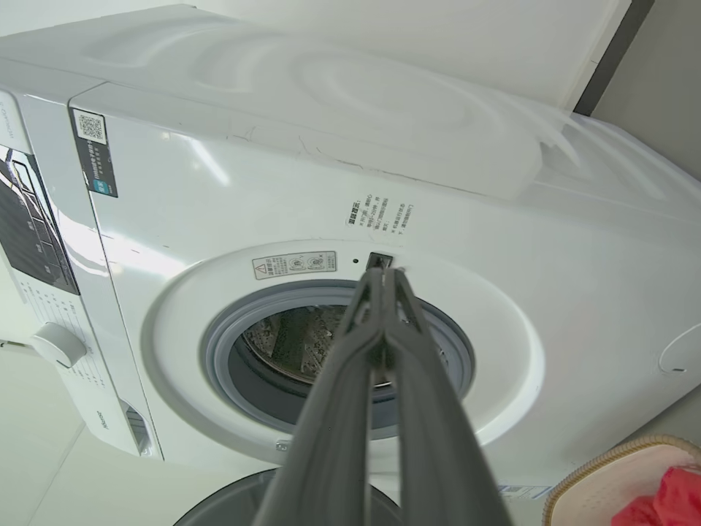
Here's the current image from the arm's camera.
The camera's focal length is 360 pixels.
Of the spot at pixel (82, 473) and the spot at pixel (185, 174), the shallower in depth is the spot at pixel (185, 174).
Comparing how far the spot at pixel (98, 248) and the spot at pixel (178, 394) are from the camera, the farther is the spot at pixel (178, 394).
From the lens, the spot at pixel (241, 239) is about 31.3 cm away.
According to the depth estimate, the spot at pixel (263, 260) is 35.2 cm from the camera.
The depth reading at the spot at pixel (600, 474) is 43.8 cm.
